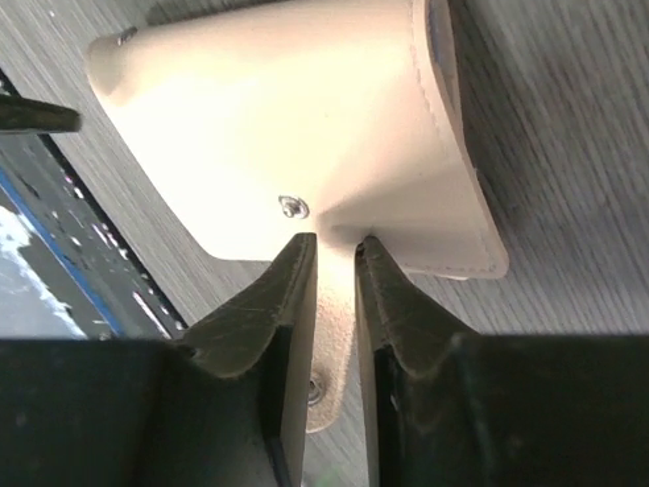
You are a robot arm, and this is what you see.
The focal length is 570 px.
the beige card holder at column 282, row 103 lateral offset from jaws (millimetres): 11 to the left
axial distance tip to the beige card holder at column 282, row 103 (millimetres): 15
